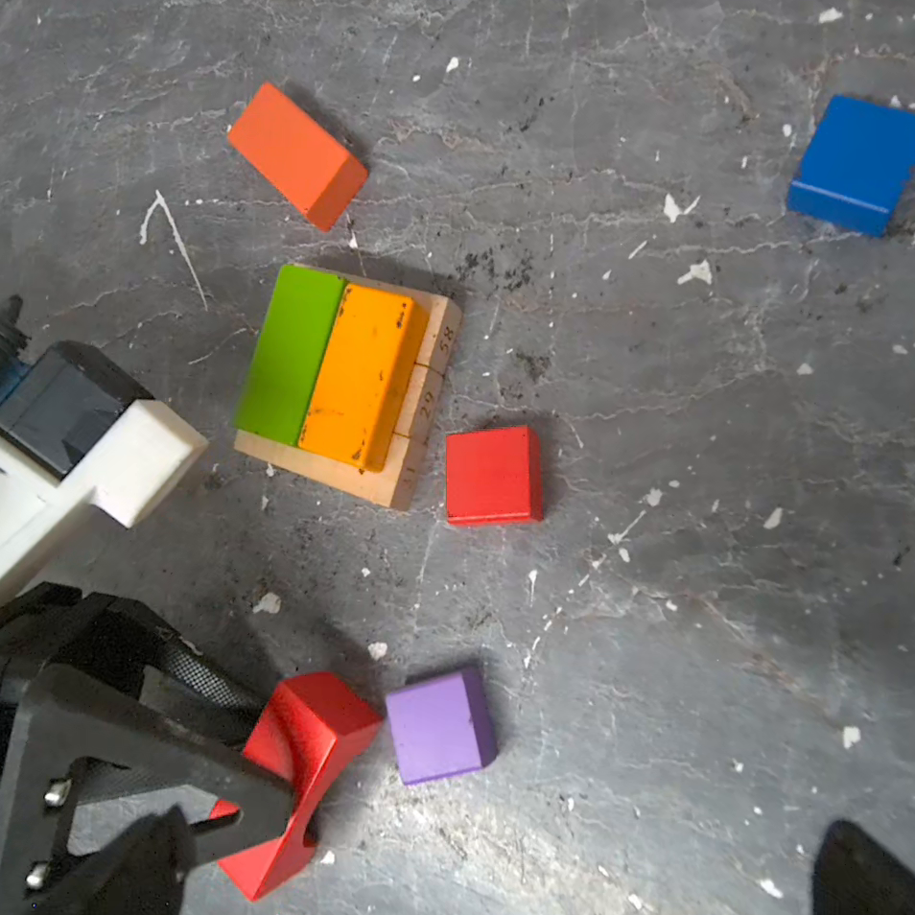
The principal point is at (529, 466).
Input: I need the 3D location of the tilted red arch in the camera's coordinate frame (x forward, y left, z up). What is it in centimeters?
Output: 21.0, 5.9, -7.9
